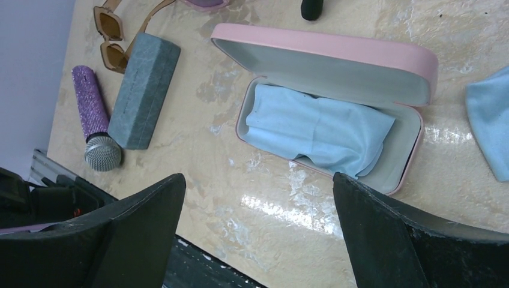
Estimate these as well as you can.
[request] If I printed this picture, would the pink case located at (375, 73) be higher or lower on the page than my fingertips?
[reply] Higher.
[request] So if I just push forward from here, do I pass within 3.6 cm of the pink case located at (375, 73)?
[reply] No.
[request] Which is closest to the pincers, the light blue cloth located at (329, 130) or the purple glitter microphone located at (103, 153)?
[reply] light blue cloth
